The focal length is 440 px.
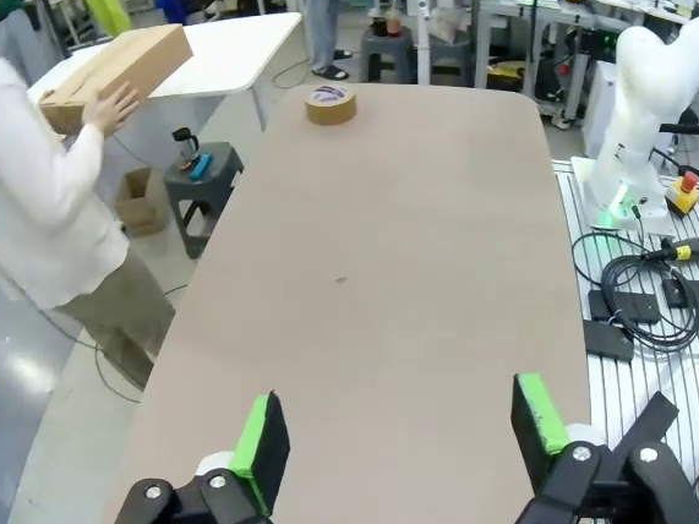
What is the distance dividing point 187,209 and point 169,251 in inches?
8.63

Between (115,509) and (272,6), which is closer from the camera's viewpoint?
(115,509)

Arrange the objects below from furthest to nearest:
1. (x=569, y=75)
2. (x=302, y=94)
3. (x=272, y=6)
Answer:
(x=272, y=6) → (x=569, y=75) → (x=302, y=94)

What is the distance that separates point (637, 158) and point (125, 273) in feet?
3.50

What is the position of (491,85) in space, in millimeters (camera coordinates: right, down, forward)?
(785, -984, 2250)

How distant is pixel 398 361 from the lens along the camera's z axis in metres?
0.56

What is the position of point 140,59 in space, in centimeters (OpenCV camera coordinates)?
(-50.2, -48.5, 90.7)

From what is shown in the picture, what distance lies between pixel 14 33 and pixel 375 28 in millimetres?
2414

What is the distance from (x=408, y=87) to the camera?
0.98 metres

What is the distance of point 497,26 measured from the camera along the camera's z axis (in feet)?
7.71

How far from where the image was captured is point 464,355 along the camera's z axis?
0.56 metres

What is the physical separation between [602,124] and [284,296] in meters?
1.94

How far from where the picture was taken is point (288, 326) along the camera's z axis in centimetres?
60.6

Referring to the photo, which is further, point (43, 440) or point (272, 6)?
point (272, 6)

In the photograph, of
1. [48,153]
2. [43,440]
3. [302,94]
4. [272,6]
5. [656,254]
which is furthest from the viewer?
[272,6]

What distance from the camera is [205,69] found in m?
1.19

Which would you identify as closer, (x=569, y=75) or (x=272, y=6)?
(x=569, y=75)

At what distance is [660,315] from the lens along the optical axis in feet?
2.17

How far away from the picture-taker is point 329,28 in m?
2.61

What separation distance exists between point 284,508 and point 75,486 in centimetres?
128.5

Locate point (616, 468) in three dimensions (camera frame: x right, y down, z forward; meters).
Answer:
(0.063, 0.048, 0.083)

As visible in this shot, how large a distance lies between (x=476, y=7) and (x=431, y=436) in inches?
81.76

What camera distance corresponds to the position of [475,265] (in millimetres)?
646
